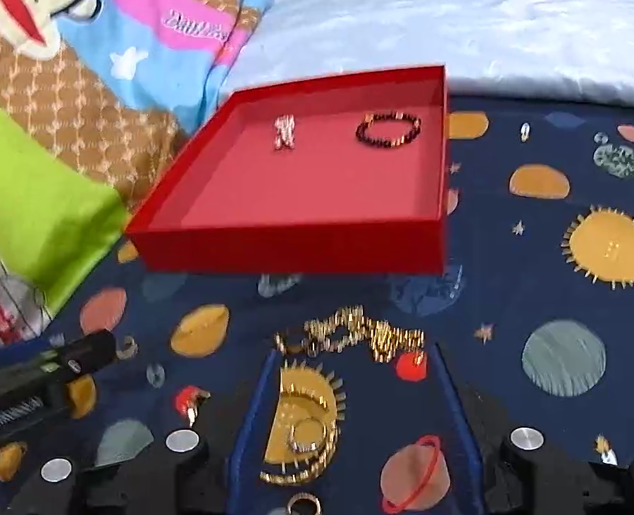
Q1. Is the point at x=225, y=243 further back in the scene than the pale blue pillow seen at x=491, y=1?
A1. No.

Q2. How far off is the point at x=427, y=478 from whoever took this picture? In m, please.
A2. Approx. 0.192 m.

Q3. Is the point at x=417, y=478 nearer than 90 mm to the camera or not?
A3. No.

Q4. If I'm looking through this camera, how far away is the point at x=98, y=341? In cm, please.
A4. Approx. 19.4 cm.

